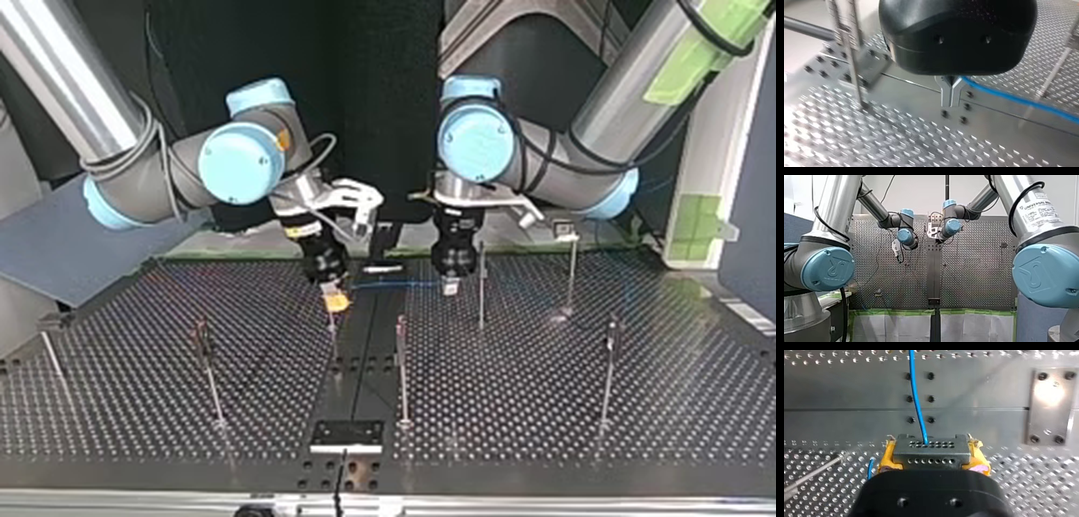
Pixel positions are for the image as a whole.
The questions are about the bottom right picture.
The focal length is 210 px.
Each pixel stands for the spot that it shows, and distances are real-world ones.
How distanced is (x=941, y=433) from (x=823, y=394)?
191 mm

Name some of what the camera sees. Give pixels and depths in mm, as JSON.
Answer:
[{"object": "connector", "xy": [930, 451], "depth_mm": 116}]

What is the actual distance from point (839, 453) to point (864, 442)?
5.1 centimetres

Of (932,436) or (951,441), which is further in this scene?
(932,436)

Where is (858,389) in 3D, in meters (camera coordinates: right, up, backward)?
(-0.106, 0.069, -0.309)

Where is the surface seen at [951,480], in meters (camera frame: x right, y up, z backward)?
(0.008, -0.017, -0.081)

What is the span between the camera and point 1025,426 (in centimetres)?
28.3

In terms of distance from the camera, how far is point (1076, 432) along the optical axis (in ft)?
0.90

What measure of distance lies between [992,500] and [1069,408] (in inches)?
9.89

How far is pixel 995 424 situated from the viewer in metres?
0.29

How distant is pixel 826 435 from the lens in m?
0.34

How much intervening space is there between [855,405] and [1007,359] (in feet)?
0.73

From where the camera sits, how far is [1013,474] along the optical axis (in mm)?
305

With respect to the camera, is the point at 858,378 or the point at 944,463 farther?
the point at 858,378

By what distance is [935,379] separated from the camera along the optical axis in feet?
0.94

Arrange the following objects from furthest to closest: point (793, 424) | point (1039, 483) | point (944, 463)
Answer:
point (793, 424) → point (1039, 483) → point (944, 463)

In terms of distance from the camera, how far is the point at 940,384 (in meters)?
0.29

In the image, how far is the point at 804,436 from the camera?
347 millimetres
